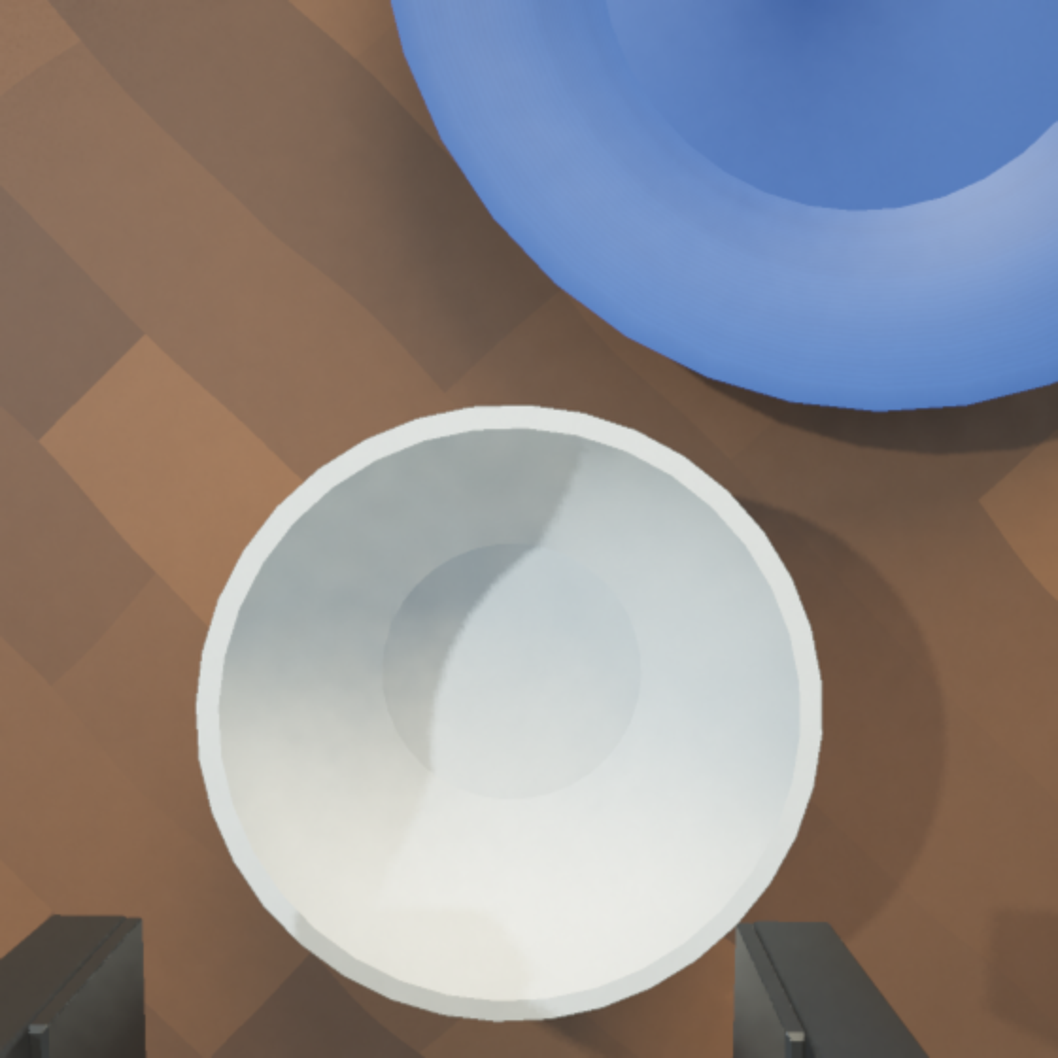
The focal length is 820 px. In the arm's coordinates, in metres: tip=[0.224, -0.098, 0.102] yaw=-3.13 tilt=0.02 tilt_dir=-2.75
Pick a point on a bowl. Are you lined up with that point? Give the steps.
Bowl: pixel (509, 713)
Going straight down, the gripper lands at: (465, 815)
Gap right in the image ~ 0.007 m
Gap up in the image ~ 0.017 m
Image right, in the arm's axes = (cos(yaw), sin(yaw)) = (cos(-3.13), sin(-3.13)) = (-1.000, -0.012)
Image up, in the arm's axes = (-sin(yaw), cos(yaw)) = (0.012, -1.000)
Move = gap right * image right + gap up * image up = 0.007 * (-1.000, -0.012) + 0.017 * (0.012, -1.000) = (-0.007, -0.017) m
New position = tip + move = (0.224, -0.098) + (-0.007, -0.017) = (0.217, -0.115) m
Length of the move = sqrt((-0.007)**2 + (-0.017)**2) = 0.018 m
Lined up (within 0.02 m)? 0.018 < 0.02, so yes
